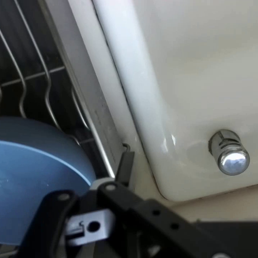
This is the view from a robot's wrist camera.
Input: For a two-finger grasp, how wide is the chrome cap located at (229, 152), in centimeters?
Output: 3.8 centimeters.
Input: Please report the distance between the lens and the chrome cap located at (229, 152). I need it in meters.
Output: 0.323 meters.
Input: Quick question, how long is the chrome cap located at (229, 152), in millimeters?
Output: 64 millimeters.
